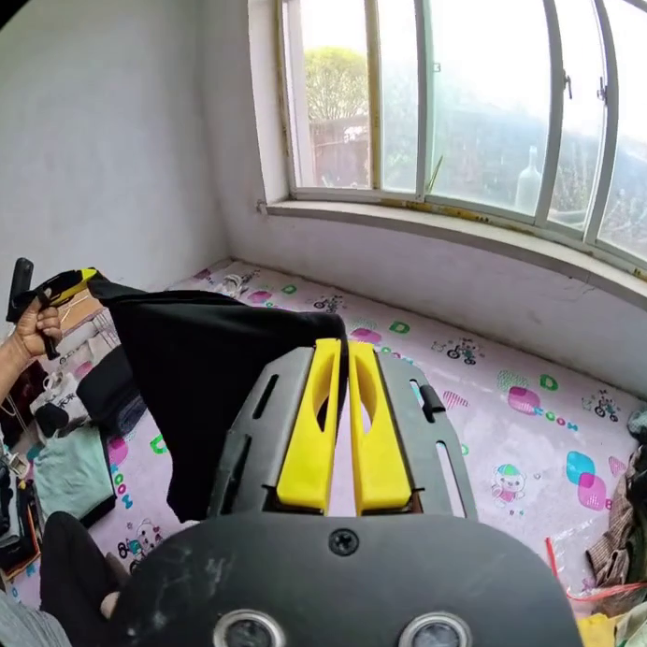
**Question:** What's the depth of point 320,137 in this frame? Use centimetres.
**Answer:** 176.2 centimetres

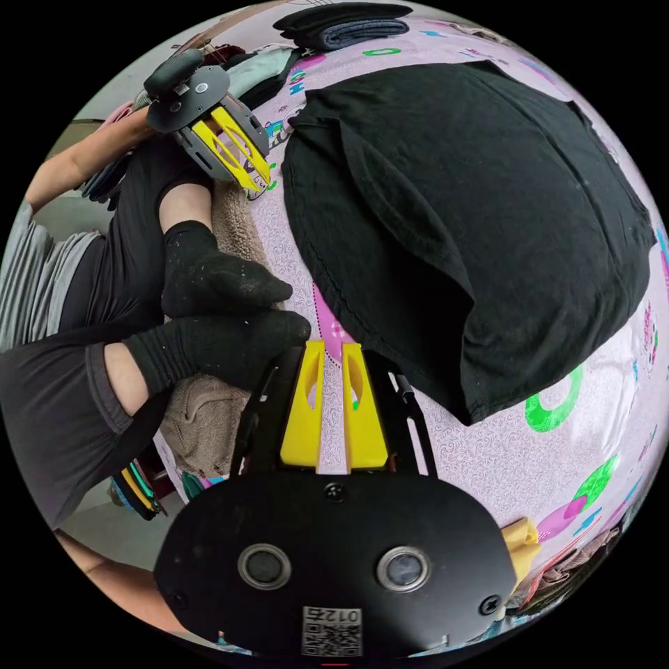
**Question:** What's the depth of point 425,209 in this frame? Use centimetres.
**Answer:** 24.2 centimetres

